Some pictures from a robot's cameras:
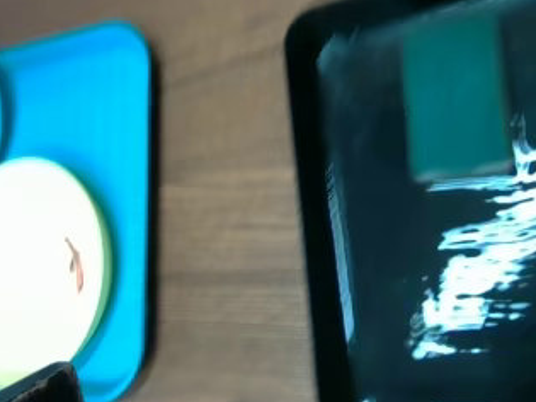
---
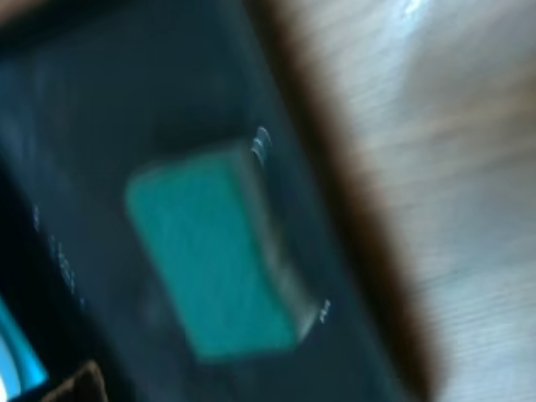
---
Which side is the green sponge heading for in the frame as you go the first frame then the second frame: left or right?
Left.
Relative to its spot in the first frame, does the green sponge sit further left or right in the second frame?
Left.
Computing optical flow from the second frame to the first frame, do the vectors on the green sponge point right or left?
Right.
